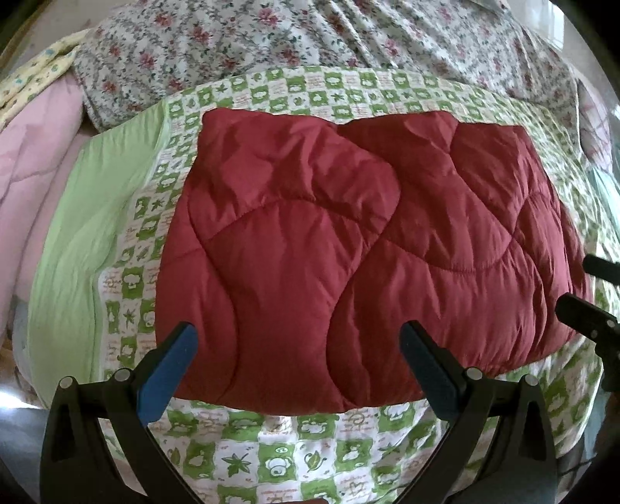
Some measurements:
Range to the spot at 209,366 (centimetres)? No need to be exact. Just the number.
15
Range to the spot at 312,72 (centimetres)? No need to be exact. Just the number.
40
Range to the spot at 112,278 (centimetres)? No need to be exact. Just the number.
26
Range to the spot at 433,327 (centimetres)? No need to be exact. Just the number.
13
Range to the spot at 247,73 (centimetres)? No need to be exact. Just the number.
41
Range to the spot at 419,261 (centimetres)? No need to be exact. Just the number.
15
